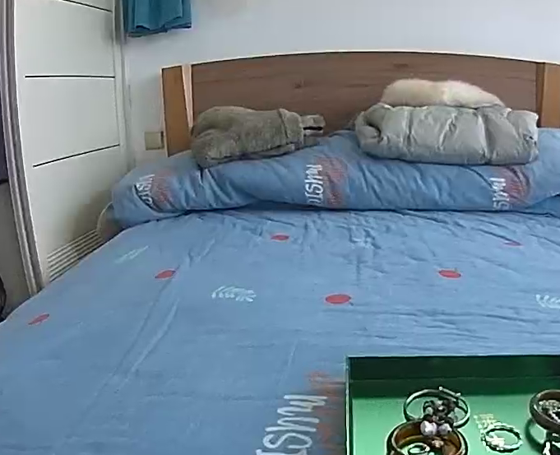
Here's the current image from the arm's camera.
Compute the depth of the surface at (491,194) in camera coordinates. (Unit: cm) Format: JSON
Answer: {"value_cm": 139.2}
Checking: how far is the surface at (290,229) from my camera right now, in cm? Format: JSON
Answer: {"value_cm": 129.9}
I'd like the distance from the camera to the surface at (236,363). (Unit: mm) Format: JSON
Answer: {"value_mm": 626}
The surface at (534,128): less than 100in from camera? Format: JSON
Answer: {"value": true}
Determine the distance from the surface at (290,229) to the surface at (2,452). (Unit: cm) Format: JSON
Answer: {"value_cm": 92.7}
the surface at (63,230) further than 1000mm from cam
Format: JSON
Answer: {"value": true}
